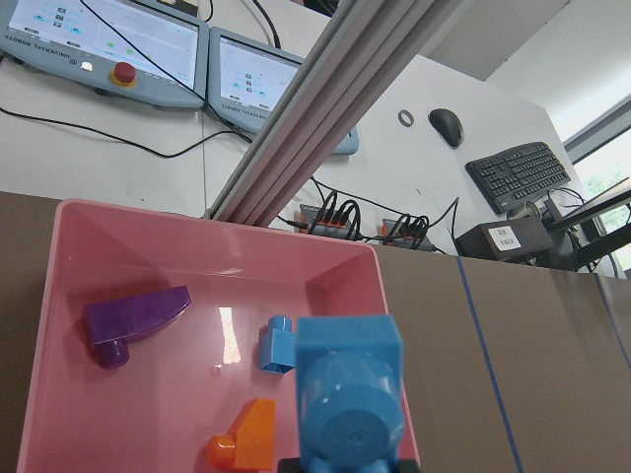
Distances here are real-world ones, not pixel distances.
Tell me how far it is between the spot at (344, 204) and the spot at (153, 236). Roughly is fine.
About 0.36 meters, straight-line.
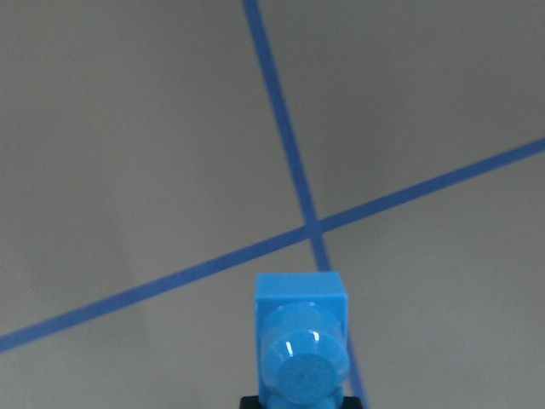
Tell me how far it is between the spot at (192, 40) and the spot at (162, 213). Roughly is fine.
About 0.11 meters, straight-line.
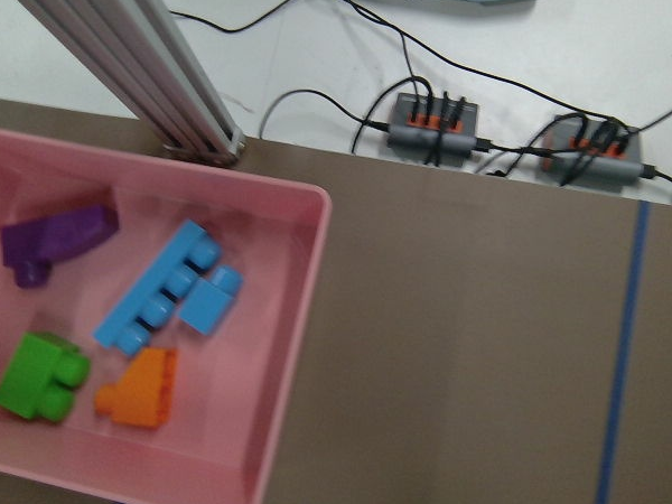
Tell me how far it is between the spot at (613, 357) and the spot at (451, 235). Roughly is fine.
About 0.17 meters, straight-line.
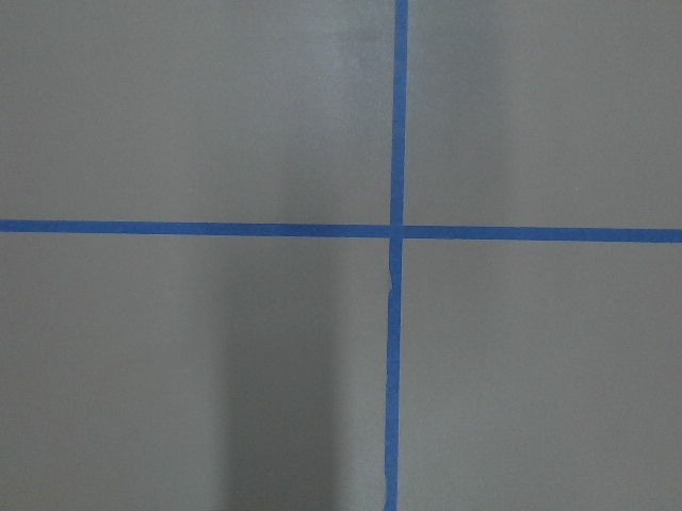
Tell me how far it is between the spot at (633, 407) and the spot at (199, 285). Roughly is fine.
About 0.33 meters, straight-line.
